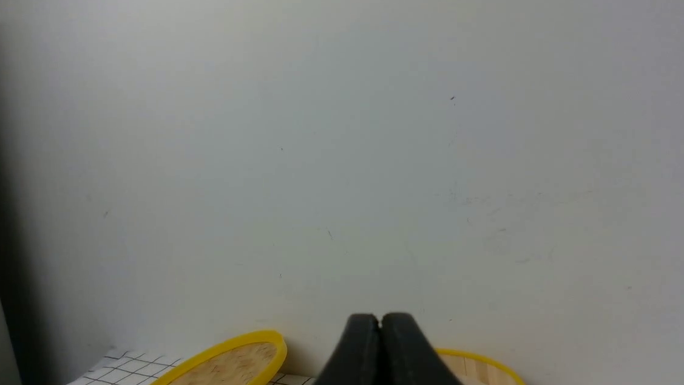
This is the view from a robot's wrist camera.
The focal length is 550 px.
- Does pixel [11, 143] appear closer to the camera than pixel [334, 9] in this picture? Yes or no?
- no
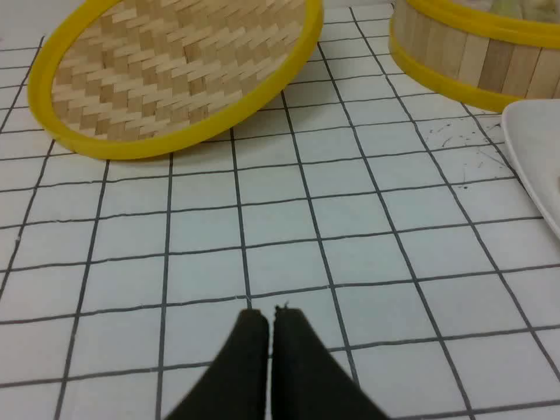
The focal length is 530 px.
- Does pixel [151, 170] appear closer to the camera than pixel [527, 289] in this picture? Yes or no?
- no
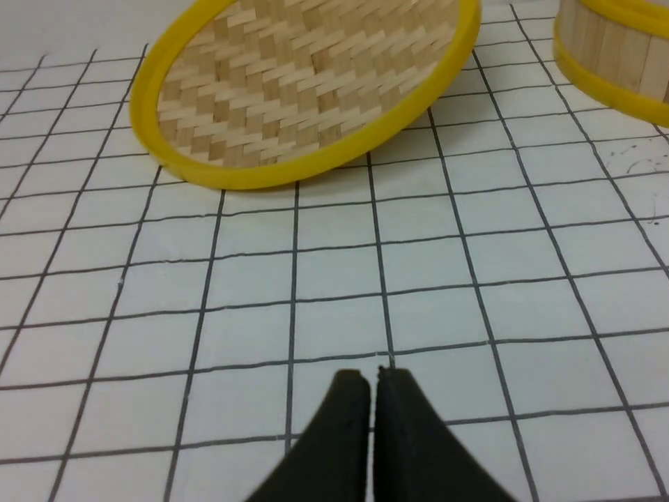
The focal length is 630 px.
- Does pixel [156, 130] appear closer to the camera than pixel [547, 386] in this picture? Yes or no?
- no
